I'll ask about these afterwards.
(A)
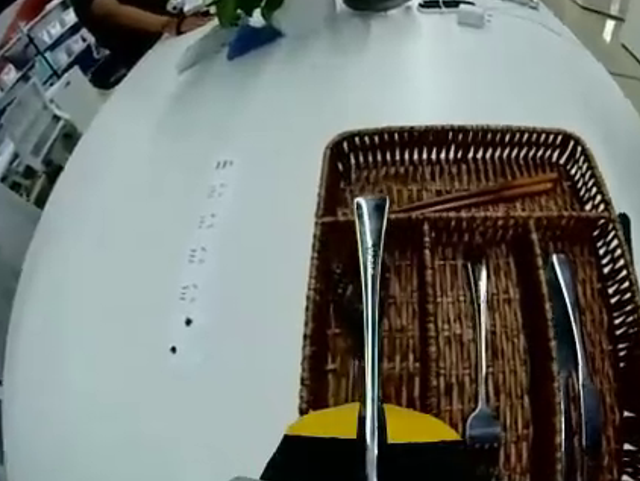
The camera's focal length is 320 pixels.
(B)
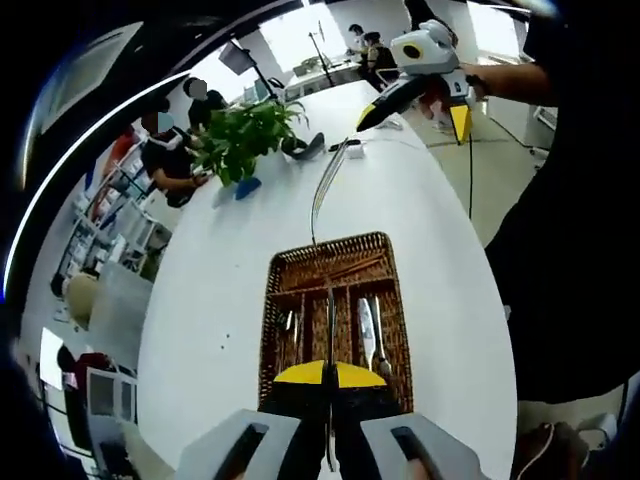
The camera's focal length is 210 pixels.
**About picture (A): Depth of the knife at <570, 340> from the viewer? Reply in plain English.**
The knife at <570, 340> sits about 18.6 cm away.

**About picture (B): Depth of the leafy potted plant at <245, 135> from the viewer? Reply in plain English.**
It's roughly 49.6 cm from the lens.

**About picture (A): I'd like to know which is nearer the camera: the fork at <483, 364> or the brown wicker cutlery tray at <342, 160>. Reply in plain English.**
The fork, by the look of it.

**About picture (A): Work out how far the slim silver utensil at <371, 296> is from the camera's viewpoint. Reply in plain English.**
About 11.6 cm.

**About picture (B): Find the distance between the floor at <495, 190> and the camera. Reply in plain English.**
Maybe 117.0 cm.

